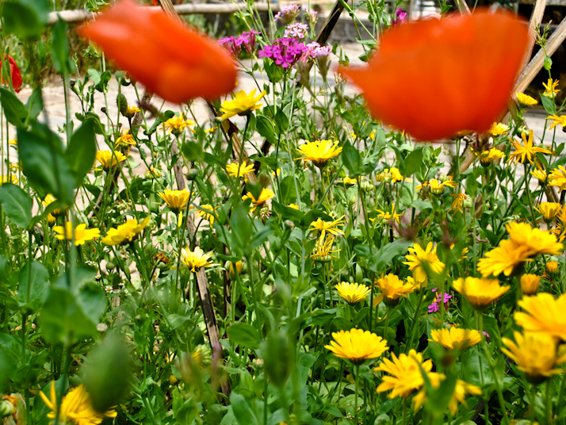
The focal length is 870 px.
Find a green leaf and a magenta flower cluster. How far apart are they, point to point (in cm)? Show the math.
Green leaf: pixel (45, 162), depth ~ 47.8 cm
Magenta flower cluster: pixel (292, 51), depth ~ 95.3 cm
Offset across the image ~ 20.4 cm
Depth offset = 95.3 - 47.8 = 47.5 cm
Distance = sqrt(offset across the image**2 + depth offset**2) = sqrt(20.4**2 + 47.5**2) = 51.7 cm
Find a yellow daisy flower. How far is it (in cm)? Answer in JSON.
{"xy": [562, 317], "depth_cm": 50.4}
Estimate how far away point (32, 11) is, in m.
0.482
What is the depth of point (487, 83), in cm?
45.8
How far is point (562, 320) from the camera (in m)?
0.502
